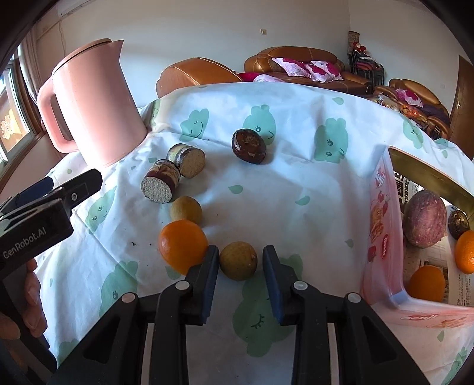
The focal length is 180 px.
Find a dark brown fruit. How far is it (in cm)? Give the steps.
Pixel: (248, 146)
Edges: (231, 140), (266, 151)
Apparent size = √((266 - 231)² + (151 - 140)²) = 37 px
Real size ≈ 3.9 cm
Depth = focal length × real size / apparent size = 180 × 3.9 / 37 = 19.0 cm
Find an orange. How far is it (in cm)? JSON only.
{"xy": [182, 246], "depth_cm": 10.8}
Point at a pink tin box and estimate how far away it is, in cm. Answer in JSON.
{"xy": [382, 237], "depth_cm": 9.6}
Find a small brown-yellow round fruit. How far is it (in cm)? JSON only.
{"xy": [238, 261], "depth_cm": 10.8}
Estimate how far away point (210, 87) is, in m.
0.24
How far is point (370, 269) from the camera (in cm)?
9.7
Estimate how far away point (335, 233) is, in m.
0.12
